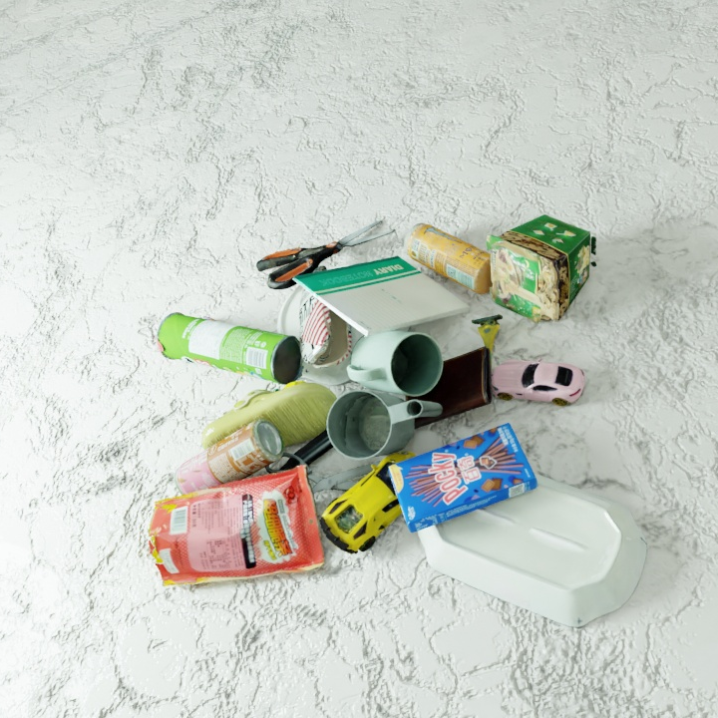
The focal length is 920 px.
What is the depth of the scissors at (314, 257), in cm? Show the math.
Edges: (267, 278), (383, 220)
True span parallel to the image plane ≈ 19.9 cm
Apparent span = sqrt((383 - 267)^2 + (278 - 220)^2) = 130 px
Distance from the camera = focal length * true span / apparent span = 920 * 19.9 / 130 = 140.8 cm
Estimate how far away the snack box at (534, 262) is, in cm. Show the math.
Edges: (486, 245), (595, 245)
True span parallel to the image plane ≈ 14.8 cm
Apparent span = 595 - 486 = 109 px
Distance from the camera = focal length * true span / apparent span = 920 * 14.8 / 109 = 124.9 cm
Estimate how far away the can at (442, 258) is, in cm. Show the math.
Edges: (407, 238), (490, 279)
True span parallel to the image plane ≈ 13.4 cm
Apparent span = sqrt((490 - 407)^2 + (279 - 238)^2) = 93 px
Distance from the camera = focal length * true span / apparent span = 920 * 13.4 / 93 = 132.6 cm
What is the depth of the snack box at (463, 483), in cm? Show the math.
Edges: (398, 500), (525, 454)
True span parallel to the image plane ≈ 15.8 cm
Apparent span = sqrt((525 - 398)^2 + (500 - 454)^2) = 135 px
Distance from the camera = focal length * true span / apparent span = 920 * 15.8 / 135 = 107.7 cm
